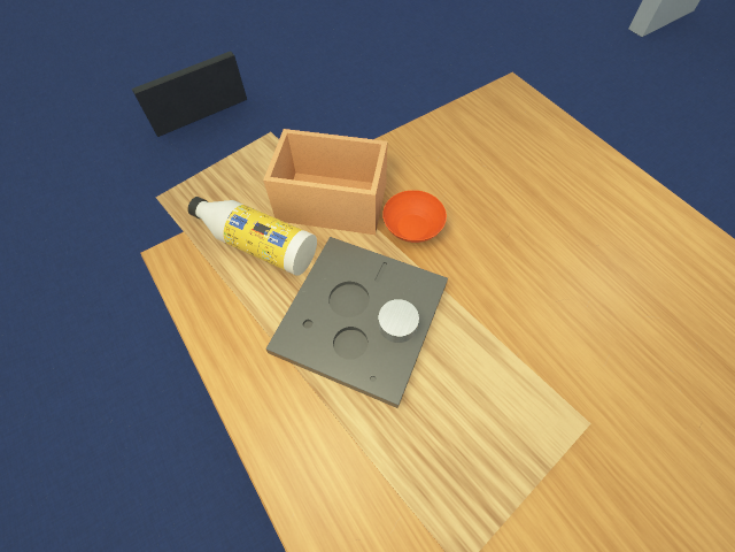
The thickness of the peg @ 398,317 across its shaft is 2 inches.
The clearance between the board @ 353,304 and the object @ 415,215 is 1 inch.
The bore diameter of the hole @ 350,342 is 2 inches.
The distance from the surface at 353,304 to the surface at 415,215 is 7 inches.
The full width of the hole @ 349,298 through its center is 2 inches.
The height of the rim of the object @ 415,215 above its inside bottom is 1 inch.
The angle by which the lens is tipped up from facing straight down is 30 deg.
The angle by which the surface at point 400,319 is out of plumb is 90 deg.
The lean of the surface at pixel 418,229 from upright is 89 deg.
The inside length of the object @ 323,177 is 6 inches.
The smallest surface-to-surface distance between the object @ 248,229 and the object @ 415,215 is 4 inches.
